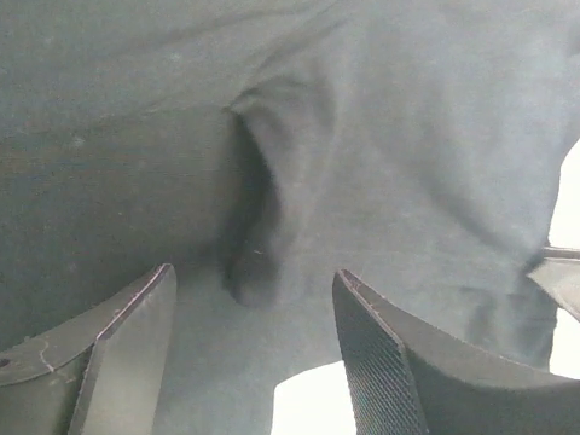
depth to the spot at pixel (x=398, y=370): 80 millimeters
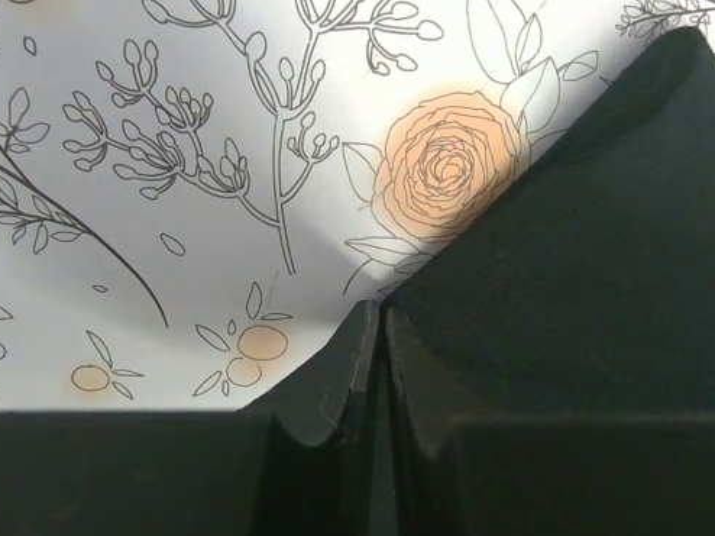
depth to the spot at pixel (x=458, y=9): 120 millimeters
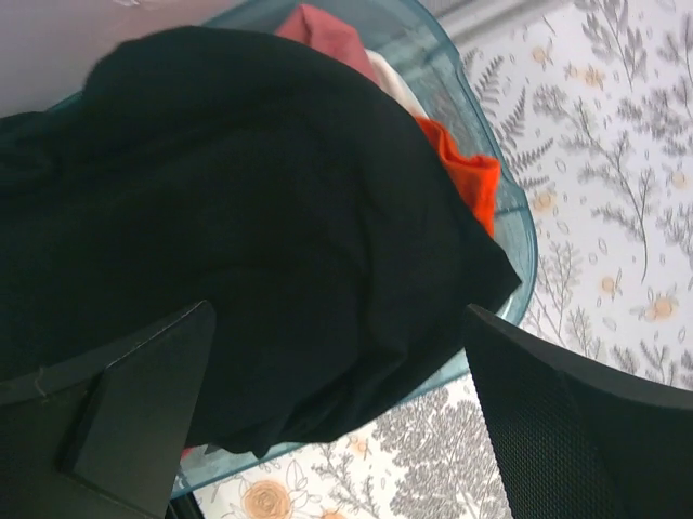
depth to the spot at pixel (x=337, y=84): 201 millimeters
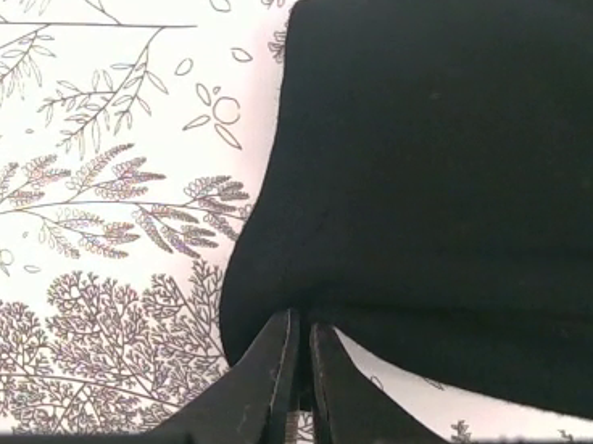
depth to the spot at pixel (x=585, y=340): 158 millimeters
